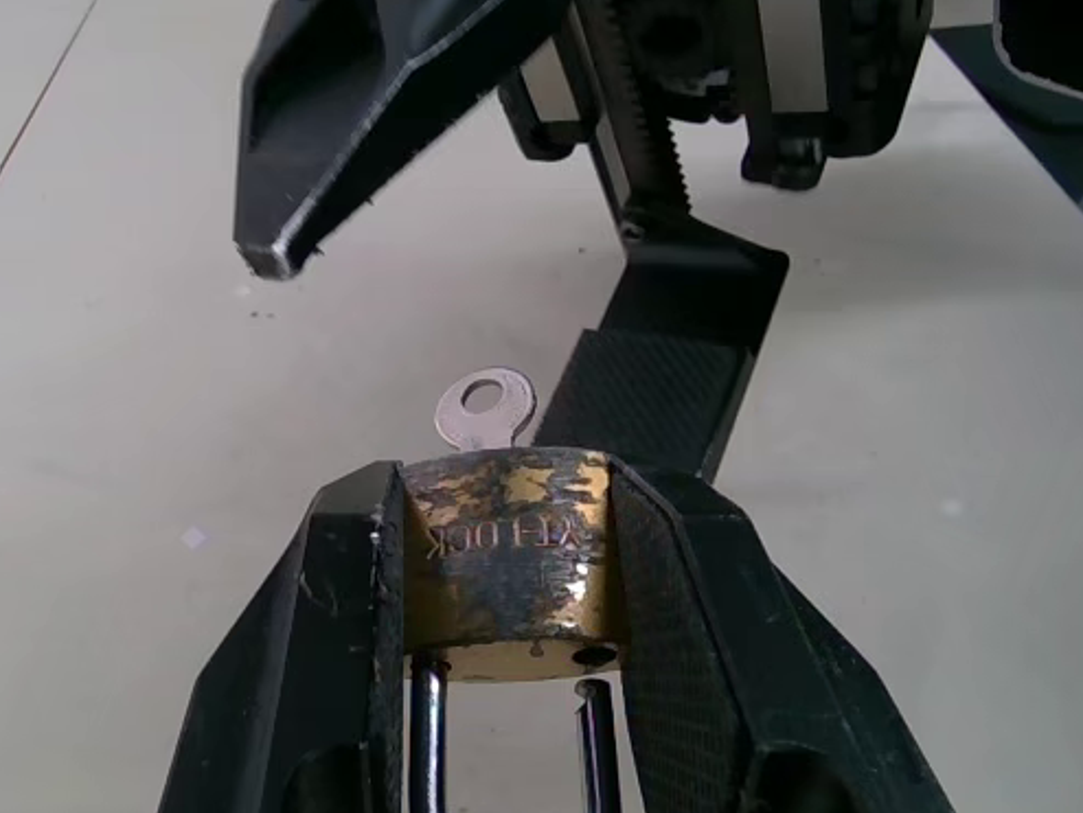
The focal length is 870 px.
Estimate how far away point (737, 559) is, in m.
0.071
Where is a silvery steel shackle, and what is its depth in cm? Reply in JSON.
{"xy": [428, 750], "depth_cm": 8.6}
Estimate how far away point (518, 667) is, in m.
0.095
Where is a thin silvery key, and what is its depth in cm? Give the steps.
Location: (489, 408)
Endpoints: (437, 408), (533, 408)
Apparent size = 533 - 437 = 96 px
Real size: about 1.3 cm
Depth = focal length * real size / apparent size = 870 * 1.3 / 96 = 11.8 cm
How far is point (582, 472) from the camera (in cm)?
9.6
